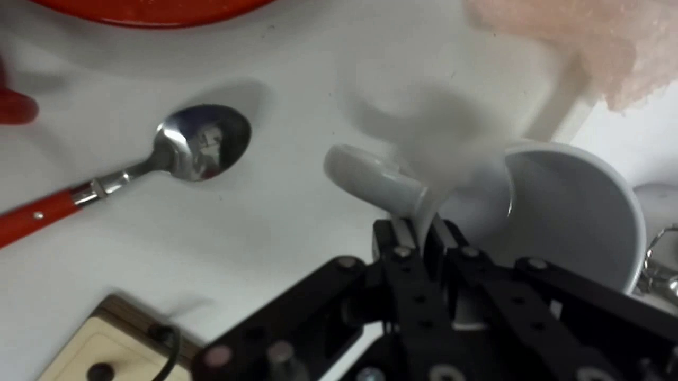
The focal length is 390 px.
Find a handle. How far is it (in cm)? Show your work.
Location: (45, 210)
Edge pixels: (28, 204), (40, 228)
Apparent size = √((40 − 28)² + (228 − 204)²) = 27 px
Real size ≈ 1.4 cm
Distance from the camera = focal length × real size / apparent size = 390 × 1.4 / 27 = 20.2 cm
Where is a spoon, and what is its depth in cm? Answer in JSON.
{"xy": [203, 134], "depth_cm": 20.9}
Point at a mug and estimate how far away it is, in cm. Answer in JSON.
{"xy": [554, 212], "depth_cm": 20.0}
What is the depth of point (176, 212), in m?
0.234
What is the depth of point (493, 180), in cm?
23.2
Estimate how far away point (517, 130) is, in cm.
26.4
